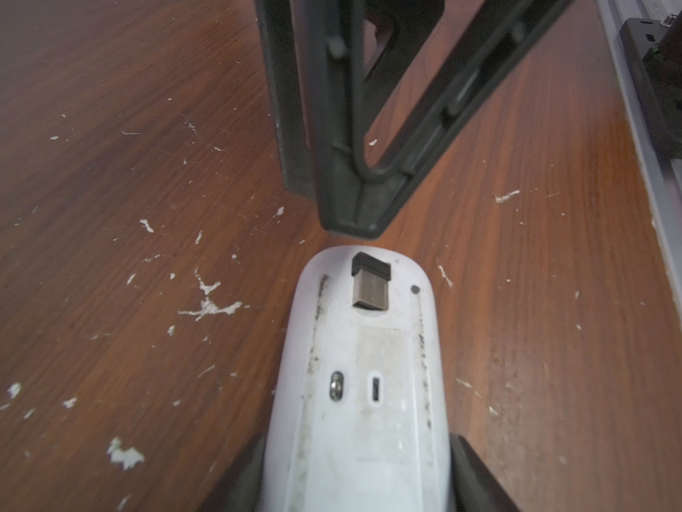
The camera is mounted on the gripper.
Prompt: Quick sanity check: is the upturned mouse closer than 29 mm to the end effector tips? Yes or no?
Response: Yes.

